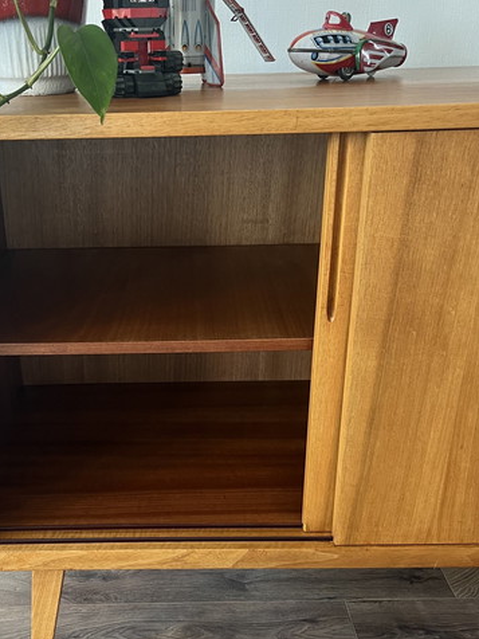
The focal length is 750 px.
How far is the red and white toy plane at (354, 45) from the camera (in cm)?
90.7
